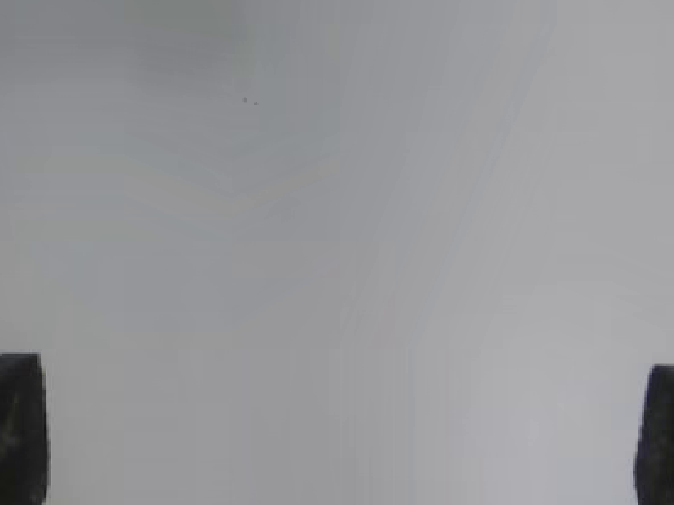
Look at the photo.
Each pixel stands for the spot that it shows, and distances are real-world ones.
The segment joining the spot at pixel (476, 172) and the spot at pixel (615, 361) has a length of 8.5 centimeters.
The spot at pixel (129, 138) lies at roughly 29.8 centimeters from the camera.
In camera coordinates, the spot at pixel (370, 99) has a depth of 30.1 centimeters.
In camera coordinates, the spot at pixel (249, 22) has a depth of 29.7 centimeters.
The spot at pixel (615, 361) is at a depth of 31.5 centimeters.
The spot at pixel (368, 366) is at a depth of 31.0 centimeters.
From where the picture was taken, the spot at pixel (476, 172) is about 30.6 centimeters away.
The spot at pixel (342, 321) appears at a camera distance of 30.8 centimeters.
